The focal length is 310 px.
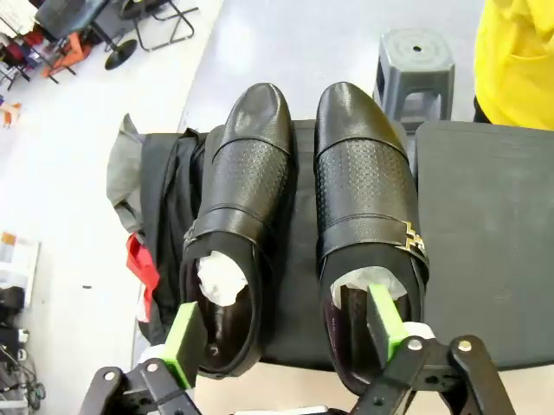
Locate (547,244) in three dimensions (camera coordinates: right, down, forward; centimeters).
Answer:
(26.9, 3.2, 23.2)

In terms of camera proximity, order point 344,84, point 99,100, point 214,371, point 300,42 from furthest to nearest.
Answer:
point 99,100 > point 300,42 > point 344,84 > point 214,371

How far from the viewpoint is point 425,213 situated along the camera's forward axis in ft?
0.89

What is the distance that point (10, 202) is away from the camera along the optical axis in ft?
7.08

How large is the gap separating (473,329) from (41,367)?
2.42 metres

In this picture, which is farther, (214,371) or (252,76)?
(252,76)

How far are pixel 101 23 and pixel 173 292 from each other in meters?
2.50

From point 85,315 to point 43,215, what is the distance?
3.124 ft

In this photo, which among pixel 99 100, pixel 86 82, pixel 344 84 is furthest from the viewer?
pixel 86 82

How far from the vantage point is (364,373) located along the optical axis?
0.670 ft

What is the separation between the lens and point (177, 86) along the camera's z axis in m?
1.92

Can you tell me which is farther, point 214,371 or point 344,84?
point 344,84

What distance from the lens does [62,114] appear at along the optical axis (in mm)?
2290

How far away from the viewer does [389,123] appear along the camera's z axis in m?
0.27

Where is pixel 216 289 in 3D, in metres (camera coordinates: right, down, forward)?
(-0.054, 0.066, 0.264)

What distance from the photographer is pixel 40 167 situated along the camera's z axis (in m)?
2.14

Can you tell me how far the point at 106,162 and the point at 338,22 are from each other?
1.79 metres

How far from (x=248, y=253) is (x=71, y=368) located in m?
1.98

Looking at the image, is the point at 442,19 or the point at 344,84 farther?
the point at 442,19

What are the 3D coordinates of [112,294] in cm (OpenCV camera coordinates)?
(-92.2, 45.1, 152.7)

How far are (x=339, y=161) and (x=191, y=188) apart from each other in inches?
19.94

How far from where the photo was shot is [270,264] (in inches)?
9.70

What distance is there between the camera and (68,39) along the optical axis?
2.57 meters
